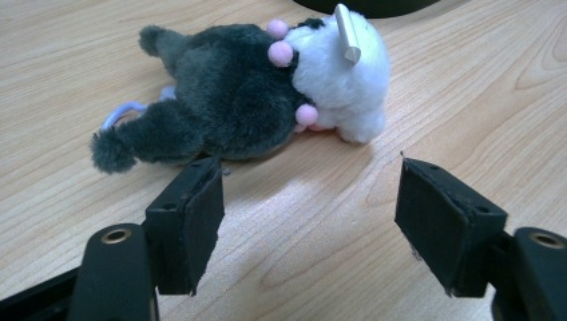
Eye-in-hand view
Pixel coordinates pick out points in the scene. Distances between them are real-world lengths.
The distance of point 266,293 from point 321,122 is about 7.9 centimetres.
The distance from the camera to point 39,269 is 12.1 centimetres.
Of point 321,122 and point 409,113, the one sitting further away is point 409,113.
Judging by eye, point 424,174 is 8.4 centimetres from the camera.
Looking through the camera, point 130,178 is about 14.5 centimetres away.
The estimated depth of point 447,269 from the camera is 7.2 centimetres.
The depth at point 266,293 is 11.5 centimetres.
